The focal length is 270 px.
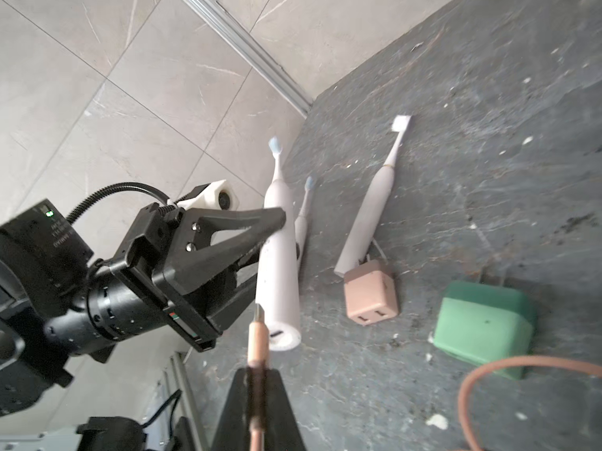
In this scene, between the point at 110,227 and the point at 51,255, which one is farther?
the point at 110,227

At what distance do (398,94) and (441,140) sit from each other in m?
0.151

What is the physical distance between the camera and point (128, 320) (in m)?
0.164

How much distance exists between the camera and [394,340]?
23.6 cm

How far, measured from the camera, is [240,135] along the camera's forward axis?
0.691 metres

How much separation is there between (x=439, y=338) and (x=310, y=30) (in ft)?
2.055

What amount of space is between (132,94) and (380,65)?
51.8 centimetres

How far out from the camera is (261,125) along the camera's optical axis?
726 millimetres

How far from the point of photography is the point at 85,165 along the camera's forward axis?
0.497 m

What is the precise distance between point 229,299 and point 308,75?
26.59 inches

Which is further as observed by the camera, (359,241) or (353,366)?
(359,241)

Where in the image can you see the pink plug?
(257,330)

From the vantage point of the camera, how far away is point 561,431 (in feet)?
0.502

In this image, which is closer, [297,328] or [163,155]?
[297,328]

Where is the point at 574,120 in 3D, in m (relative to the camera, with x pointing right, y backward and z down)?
(0.194, -0.228, -0.071)

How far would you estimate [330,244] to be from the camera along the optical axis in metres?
0.365

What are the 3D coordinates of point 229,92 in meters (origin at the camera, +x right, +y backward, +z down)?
(-0.188, -0.672, -0.322)

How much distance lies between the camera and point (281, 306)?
0.446ft
